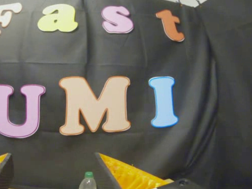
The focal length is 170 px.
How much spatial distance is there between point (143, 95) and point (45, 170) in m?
0.645

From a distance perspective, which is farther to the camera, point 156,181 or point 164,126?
point 164,126

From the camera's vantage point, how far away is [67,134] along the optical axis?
715mm

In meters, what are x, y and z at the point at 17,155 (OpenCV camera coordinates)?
(-0.487, 0.353, 0.620)

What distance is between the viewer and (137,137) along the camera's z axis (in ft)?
2.665

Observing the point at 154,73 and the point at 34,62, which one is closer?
the point at 34,62

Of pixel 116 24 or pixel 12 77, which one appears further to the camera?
pixel 116 24

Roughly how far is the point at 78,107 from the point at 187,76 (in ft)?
2.196

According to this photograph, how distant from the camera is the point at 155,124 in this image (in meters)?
0.850

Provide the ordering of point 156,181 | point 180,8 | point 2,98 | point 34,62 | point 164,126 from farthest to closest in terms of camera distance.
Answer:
point 180,8
point 164,126
point 34,62
point 2,98
point 156,181

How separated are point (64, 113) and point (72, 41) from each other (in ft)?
1.472

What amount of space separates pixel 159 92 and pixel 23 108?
2.296 ft

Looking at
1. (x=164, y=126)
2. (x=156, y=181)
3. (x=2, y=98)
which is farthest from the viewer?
(x=164, y=126)

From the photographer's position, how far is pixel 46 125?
0.693 m

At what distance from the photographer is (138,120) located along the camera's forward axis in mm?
832

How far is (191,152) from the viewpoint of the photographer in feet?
2.894

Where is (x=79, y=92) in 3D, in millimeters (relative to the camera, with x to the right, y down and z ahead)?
(-222, -12, 770)

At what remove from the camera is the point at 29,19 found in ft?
2.631

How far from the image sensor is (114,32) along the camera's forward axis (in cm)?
93.3

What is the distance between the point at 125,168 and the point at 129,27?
1.010m

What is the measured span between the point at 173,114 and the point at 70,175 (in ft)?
2.077

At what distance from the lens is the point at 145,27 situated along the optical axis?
3.256ft

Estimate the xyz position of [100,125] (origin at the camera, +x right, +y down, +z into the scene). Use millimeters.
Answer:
(-113, 169, 773)
